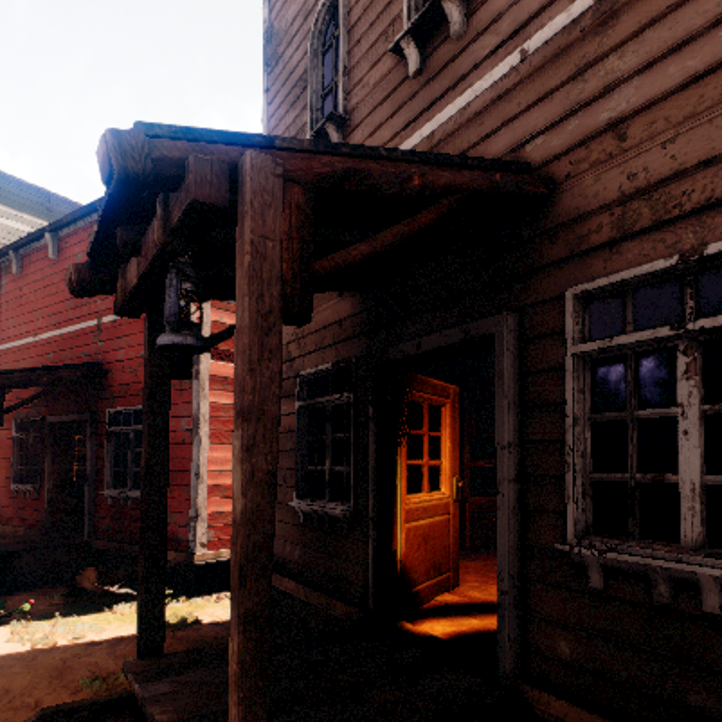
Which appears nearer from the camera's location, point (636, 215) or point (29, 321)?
point (636, 215)

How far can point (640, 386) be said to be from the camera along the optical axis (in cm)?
1145

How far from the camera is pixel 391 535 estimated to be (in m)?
4.80

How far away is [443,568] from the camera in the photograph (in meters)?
5.67

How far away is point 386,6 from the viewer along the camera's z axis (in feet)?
18.7

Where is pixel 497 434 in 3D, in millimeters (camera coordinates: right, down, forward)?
(880, 479, 3560)

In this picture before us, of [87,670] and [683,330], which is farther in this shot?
[87,670]

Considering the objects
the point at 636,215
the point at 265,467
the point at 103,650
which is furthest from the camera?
the point at 103,650

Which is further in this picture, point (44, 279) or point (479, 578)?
point (44, 279)

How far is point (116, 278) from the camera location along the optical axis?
4.27 m

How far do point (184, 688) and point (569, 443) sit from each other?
272 centimetres

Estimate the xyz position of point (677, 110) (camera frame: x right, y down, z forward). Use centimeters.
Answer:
(158, -123, 285)

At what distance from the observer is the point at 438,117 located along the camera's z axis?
186 inches

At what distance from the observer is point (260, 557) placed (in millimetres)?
2359

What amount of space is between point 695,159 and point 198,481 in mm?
7984

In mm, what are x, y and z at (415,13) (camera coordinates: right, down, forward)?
(500, -2891, 5244)

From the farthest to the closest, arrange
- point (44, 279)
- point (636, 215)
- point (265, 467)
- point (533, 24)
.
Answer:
point (44, 279) → point (533, 24) → point (636, 215) → point (265, 467)

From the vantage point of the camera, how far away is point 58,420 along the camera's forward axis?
472 inches

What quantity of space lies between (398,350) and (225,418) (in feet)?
18.1

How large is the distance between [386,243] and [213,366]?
23.0ft

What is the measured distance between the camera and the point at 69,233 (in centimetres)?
1278

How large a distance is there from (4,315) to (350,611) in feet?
42.0

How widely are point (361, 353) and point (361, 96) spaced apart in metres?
2.52
